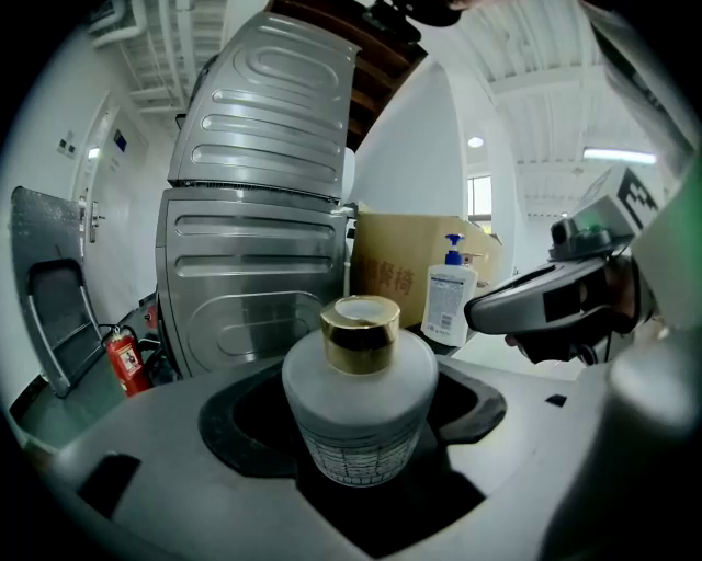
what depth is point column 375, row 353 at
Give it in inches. Roughly 2.6 inches.
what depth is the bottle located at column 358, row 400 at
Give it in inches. Roughly 2.3 inches.
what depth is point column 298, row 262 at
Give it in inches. Roughly 17.1 inches.
